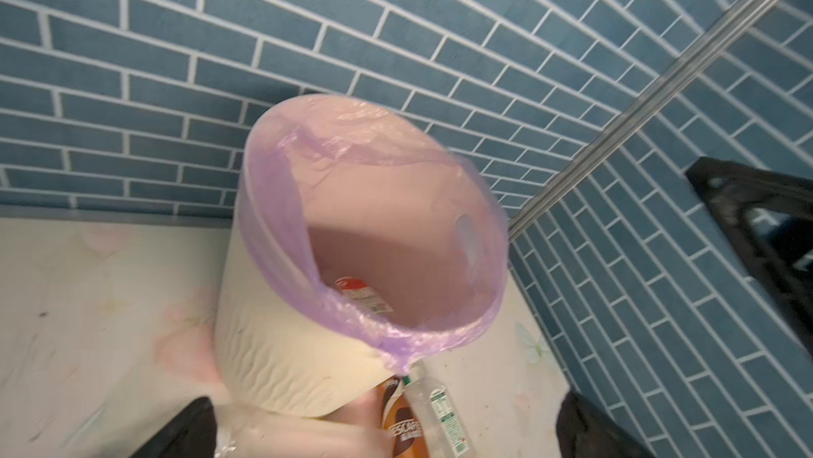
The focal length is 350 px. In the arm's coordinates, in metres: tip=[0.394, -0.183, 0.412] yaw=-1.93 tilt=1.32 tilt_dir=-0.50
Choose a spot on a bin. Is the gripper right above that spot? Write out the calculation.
Bin: at (277, 354)
Where the gripper would land: below the picture
Gap right in the picture ≈ 0.011 m
Gap up in the picture ≈ 0.107 m
Picture right, in the arm's axes = (cos(yaw), sin(yaw)) = (cos(-1.93), sin(-1.93)) = (-0.352, -0.936)
Picture up, in the arm's axes = (-sin(yaw), cos(yaw)) = (0.936, -0.352)
Move = gap right × picture right + gap up × picture up = 0.011 × (-0.352, -0.936) + 0.107 × (0.936, -0.352) = (0.096, -0.048) m
Target = tip + move = (0.394, -0.183) + (0.096, -0.048) = (0.490, -0.231) m
Length of the move = √(0.096² + (-0.048)²) = 0.107 m
Lined up (within 0.02 m)? 0.107 ≥ 0.02, so no
